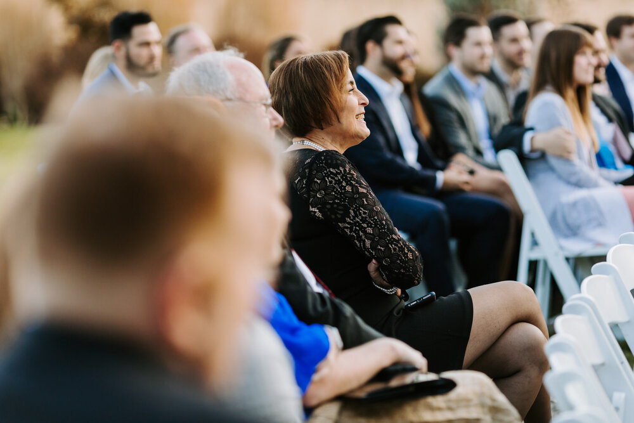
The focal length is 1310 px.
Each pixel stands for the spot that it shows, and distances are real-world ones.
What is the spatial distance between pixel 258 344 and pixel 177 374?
0.75 m

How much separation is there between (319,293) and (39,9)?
1967 centimetres

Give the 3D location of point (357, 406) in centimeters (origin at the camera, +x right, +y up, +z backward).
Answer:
(9, -45, -301)

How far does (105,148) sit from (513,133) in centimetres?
774

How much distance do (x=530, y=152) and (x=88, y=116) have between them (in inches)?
297

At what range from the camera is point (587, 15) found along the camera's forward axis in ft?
92.4

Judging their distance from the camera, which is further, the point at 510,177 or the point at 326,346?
the point at 510,177

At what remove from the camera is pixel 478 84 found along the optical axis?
12336 millimetres

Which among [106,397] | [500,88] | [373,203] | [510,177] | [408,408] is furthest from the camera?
[500,88]

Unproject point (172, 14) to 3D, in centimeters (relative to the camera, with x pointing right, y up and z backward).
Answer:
(-249, 337, -2252)

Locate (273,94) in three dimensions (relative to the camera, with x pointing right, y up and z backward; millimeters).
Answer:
(-169, 455, -5117)

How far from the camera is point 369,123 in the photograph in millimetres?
8992

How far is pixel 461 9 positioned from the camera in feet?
80.1

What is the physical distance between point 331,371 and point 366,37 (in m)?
7.56

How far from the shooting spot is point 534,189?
875cm

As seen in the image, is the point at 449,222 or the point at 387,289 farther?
the point at 449,222

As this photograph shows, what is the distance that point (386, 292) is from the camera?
4.57 metres

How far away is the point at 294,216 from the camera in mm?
4516

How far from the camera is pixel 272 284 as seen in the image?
351 centimetres

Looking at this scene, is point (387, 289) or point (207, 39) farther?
point (207, 39)

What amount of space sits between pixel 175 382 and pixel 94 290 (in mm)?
122

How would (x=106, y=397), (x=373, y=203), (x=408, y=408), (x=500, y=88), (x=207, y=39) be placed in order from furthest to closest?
(x=500, y=88) → (x=207, y=39) → (x=373, y=203) → (x=408, y=408) → (x=106, y=397)

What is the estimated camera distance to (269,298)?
3.03 meters
